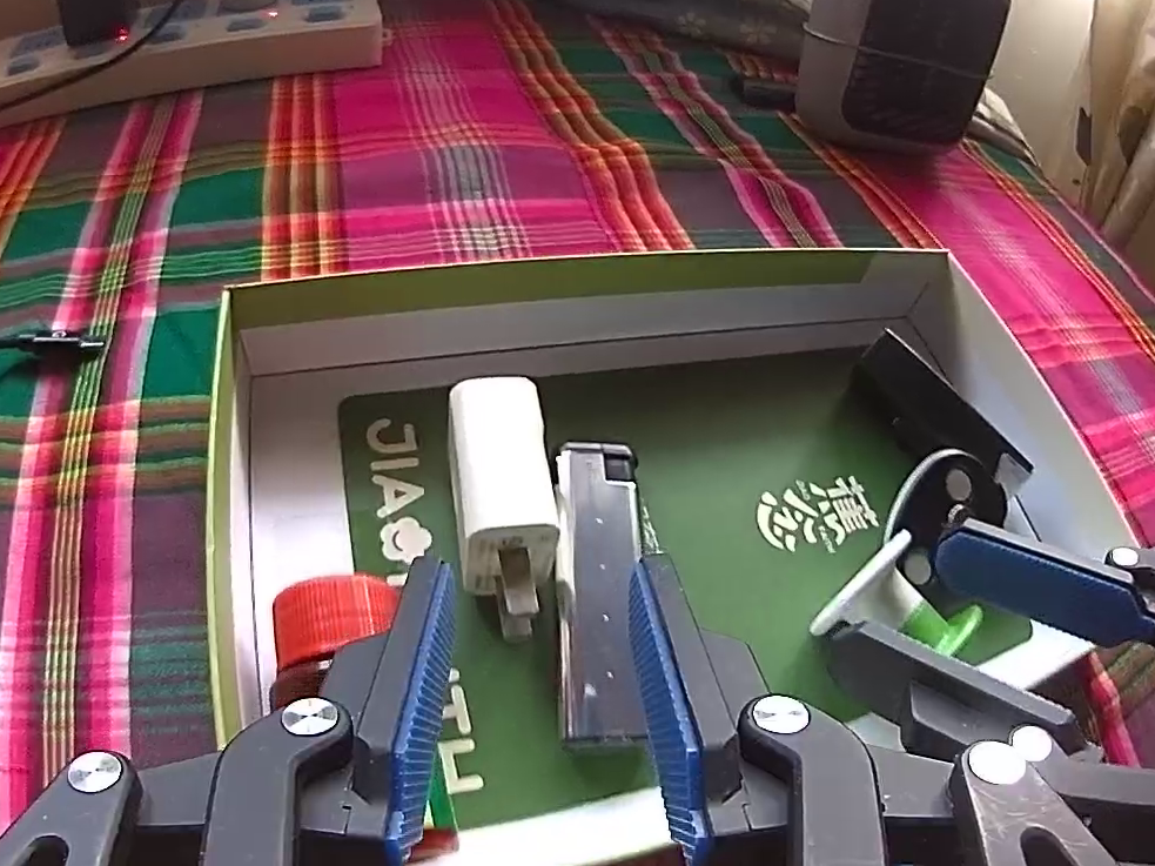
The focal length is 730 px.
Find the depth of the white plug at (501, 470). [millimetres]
approximately 150 mm
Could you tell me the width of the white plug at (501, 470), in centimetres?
approximately 2.0 cm
